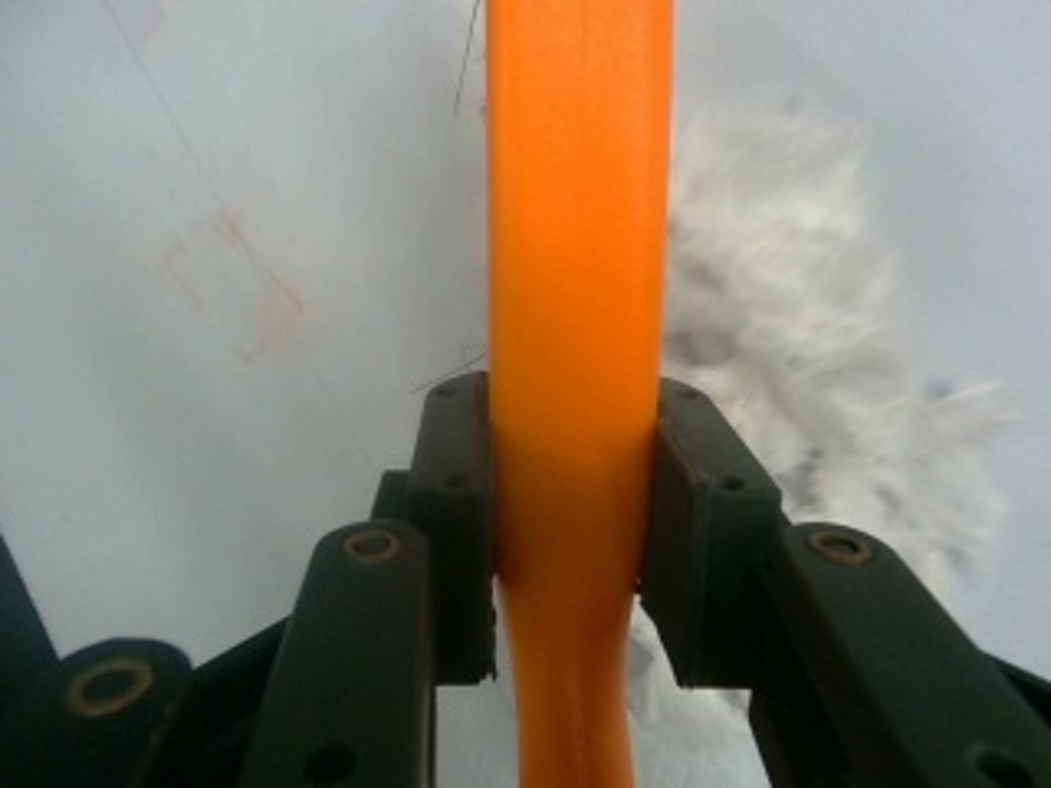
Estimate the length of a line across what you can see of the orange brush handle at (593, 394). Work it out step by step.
Physical size ~ 2.1 cm
Edges: (491, 394), (655, 394)
Size in pixels = 655 - 491 = 164 px
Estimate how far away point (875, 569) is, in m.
0.07
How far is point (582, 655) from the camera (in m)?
0.10
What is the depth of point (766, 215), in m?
0.19
